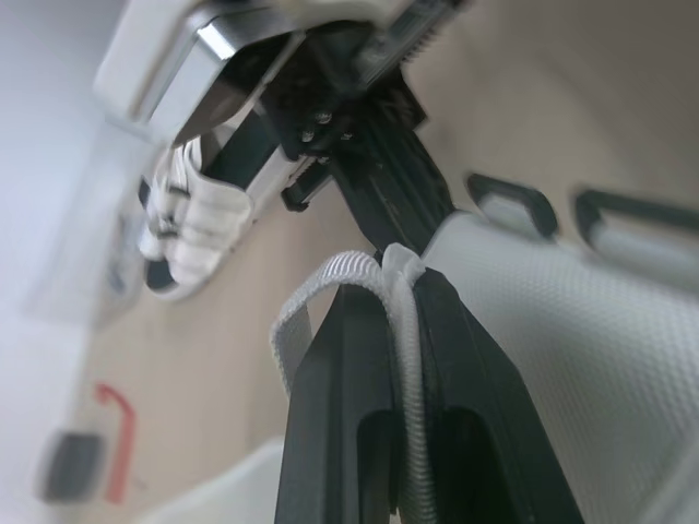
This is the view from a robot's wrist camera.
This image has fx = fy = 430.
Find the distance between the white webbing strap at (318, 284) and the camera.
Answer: 81mm
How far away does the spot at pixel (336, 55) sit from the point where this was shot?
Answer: 140mm
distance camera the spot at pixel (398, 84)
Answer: 156mm
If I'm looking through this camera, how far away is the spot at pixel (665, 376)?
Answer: 67mm
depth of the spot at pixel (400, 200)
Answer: 157mm
